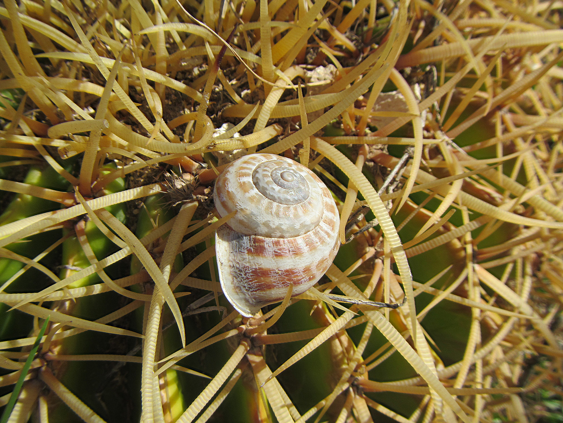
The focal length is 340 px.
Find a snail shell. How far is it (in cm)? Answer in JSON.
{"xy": [272, 230], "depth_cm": 6.3}
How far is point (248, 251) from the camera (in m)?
0.063
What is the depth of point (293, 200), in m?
0.063
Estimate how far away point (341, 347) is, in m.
0.080
